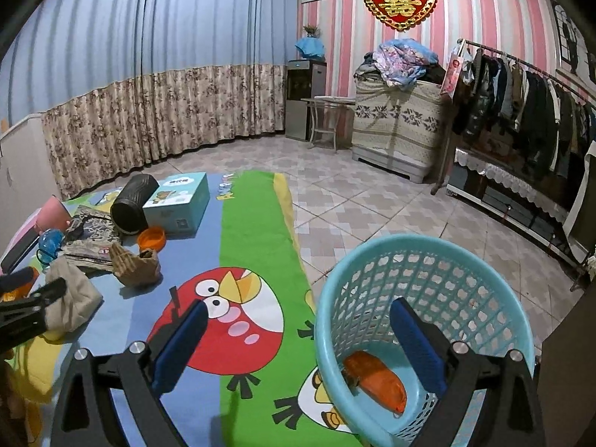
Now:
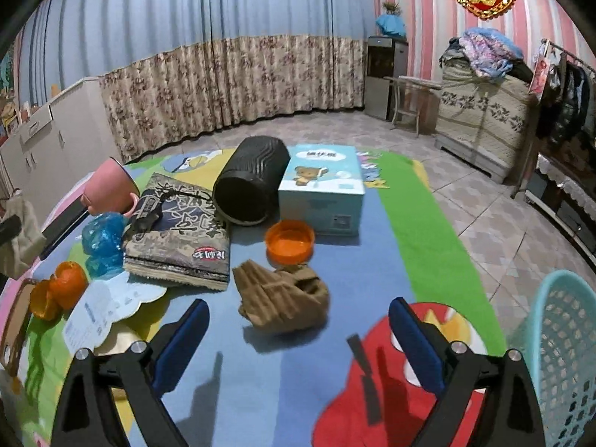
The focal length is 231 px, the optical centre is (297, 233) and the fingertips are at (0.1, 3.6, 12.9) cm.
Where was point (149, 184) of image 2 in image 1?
[76, 212]
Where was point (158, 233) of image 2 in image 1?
[80, 241]
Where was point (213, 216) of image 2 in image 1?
[112, 229]
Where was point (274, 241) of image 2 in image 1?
[143, 241]
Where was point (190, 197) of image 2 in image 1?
[100, 219]
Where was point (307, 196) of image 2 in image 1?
[157, 209]
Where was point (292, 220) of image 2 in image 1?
[154, 227]
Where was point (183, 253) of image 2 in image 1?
[93, 250]
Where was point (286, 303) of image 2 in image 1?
[130, 263]
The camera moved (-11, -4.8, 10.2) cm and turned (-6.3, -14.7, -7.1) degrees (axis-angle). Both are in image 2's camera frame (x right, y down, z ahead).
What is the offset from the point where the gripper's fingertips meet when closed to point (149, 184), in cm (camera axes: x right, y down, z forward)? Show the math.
Match in image 1: (76, 212)
Lens distortion: too large to triangulate
Estimated depth: about 18.8 cm
Right of the camera: about -14.5 cm
Down from the camera: about -4.7 cm
Offset = (right, down, depth) - fingertips = (-14.5, -4.7, 18.8) - (0.1, 3.6, 12.9) = (-14.6, -8.3, 5.9) cm
Between the fingers? no
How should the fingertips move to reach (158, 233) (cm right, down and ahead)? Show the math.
Match in image 1: (80, 241)
Lens distortion: too large to triangulate
Estimated depth: about 16.6 cm
Right of the camera: about -11.5 cm
Down from the camera: about 0.0 cm
Offset = (right, down, depth) - fingertips = (-11.5, 0.0, 16.6) - (0.1, 3.6, 12.9) = (-11.6, -3.6, 3.7) cm
Between the fingers? no
